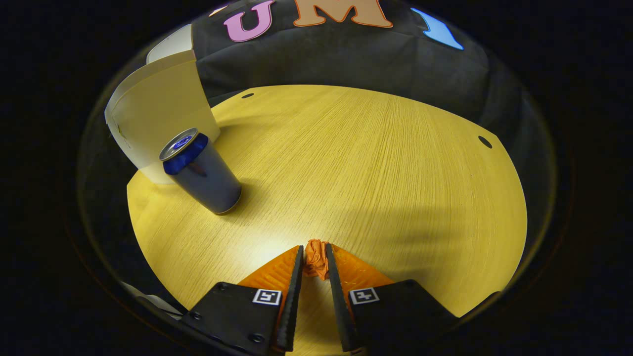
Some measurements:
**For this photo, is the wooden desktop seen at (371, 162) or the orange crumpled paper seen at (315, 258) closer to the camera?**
The orange crumpled paper

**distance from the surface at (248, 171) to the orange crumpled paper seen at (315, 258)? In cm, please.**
15.4 cm

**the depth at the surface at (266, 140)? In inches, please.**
9.6 in

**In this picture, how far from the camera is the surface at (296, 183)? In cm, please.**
18.4 cm

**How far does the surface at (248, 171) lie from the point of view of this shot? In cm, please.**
20.5 cm

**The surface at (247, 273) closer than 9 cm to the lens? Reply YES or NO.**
NO

